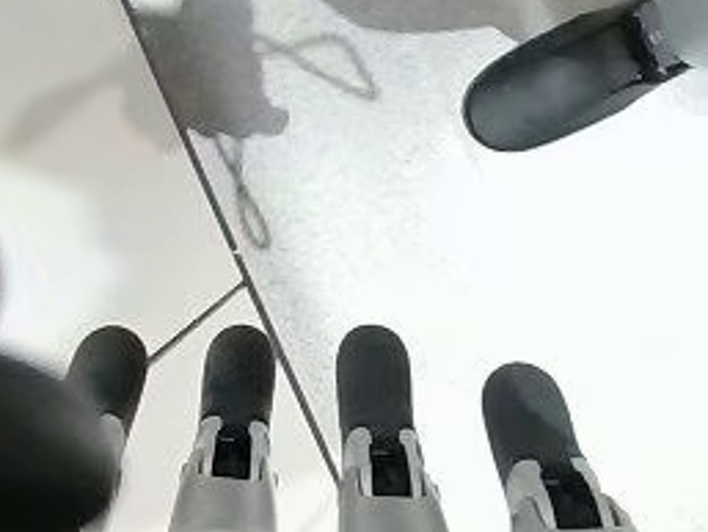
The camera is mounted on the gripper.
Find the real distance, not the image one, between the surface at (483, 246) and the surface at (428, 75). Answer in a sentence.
Between the surface at (483, 246) and the surface at (428, 75), the distance is 12.8 cm.
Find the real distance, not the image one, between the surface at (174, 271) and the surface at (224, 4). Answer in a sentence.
Between the surface at (174, 271) and the surface at (224, 4), the distance is 25.2 cm.
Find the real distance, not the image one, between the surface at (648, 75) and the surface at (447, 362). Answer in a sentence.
Between the surface at (648, 75) and the surface at (447, 362), the distance is 23.1 cm.
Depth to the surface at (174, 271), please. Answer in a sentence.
The distance between the lens and the surface at (174, 271) is 44.9 cm.
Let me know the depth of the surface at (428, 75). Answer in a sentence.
The camera sees the surface at (428, 75) at a depth of 61.0 cm.
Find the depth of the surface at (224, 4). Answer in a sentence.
From the viewpoint of this photo, the surface at (224, 4) is 61.1 cm away.
